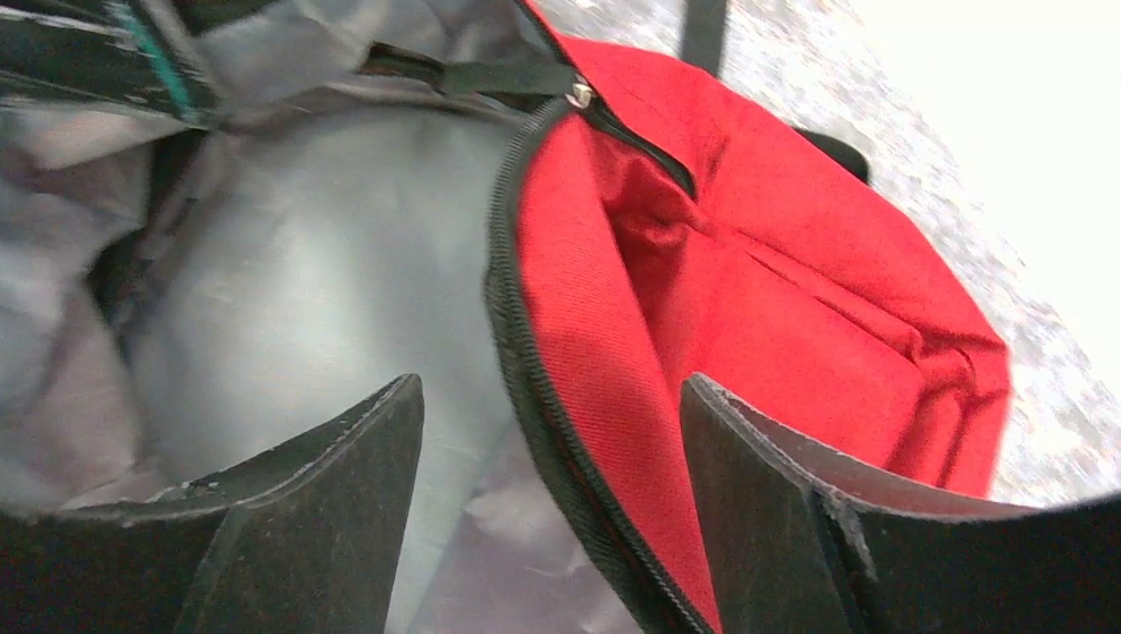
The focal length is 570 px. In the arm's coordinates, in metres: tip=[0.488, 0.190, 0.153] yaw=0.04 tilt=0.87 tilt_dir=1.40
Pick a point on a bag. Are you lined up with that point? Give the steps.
Bag: pixel (344, 192)
Going straight down, the gripper lands at: (551, 383)
Offset right in the image ≈ -0.065 m
Offset up in the image ≈ 0.071 m
Image right, in the arm's axes = (cos(yaw), sin(yaw)) = (cos(0.04), sin(0.04)) = (0.999, 0.040)
Image up, in the arm's axes = (-sin(yaw), cos(yaw)) = (-0.040, 0.999)
Move = offset right * image right + offset up * image up = -0.065 * (0.999, 0.040) + 0.071 * (-0.040, 0.999) = (-0.068, 0.068) m
Target = tip + move = (0.488, 0.190) + (-0.068, 0.068) = (0.420, 0.258) m
Length of the move = sqrt((-0.068)^2 + 0.068^2) = 0.096 m
Lined up (within 0.02 m)? 0.096 >= 0.02, so no
